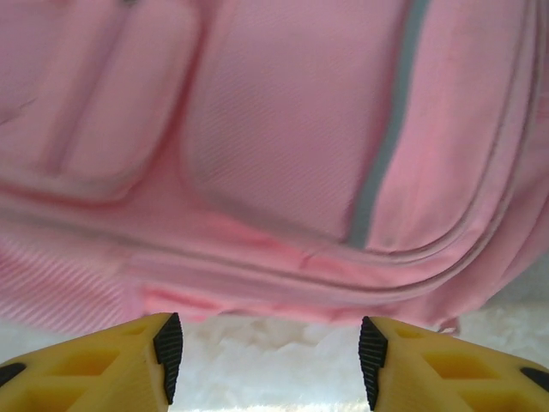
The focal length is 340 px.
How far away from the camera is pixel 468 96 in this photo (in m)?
0.167

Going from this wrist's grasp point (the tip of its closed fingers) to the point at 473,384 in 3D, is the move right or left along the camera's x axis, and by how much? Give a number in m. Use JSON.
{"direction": "right", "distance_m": 0.036}

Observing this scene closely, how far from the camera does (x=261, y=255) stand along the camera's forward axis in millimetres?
149

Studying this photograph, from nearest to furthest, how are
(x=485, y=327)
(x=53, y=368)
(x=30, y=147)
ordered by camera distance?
1. (x=53, y=368)
2. (x=30, y=147)
3. (x=485, y=327)

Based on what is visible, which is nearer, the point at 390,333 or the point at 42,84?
the point at 390,333

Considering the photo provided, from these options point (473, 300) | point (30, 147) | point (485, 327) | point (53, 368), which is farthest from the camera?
point (485, 327)

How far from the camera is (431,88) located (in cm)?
16.1

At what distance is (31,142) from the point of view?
132 millimetres

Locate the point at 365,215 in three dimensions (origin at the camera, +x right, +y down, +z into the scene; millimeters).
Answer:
(43, 3, 150)

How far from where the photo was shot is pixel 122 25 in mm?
145

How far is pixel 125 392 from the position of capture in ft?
0.201

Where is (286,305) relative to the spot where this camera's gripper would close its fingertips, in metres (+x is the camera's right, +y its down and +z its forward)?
(0.008, 0.011, 0.066)

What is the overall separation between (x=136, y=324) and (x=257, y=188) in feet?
0.256

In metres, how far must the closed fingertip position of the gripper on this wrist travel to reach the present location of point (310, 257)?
0.061

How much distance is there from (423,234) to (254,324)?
122 mm

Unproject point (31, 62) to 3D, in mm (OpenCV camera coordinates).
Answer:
(-98, -60, 138)

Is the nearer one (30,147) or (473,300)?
(30,147)

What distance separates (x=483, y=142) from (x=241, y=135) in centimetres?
12.1

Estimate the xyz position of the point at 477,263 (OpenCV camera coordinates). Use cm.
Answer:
(11.0, 2.9, 17.6)

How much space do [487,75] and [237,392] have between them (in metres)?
0.235

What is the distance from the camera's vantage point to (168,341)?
0.084 meters

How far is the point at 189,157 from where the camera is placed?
0.472ft

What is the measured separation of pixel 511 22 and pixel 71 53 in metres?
0.216

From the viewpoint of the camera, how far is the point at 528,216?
180 millimetres

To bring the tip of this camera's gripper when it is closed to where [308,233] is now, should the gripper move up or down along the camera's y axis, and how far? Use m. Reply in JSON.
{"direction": "up", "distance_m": 0.024}

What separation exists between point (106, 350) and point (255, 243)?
8.3cm

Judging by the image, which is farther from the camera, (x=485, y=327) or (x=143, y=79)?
(x=485, y=327)
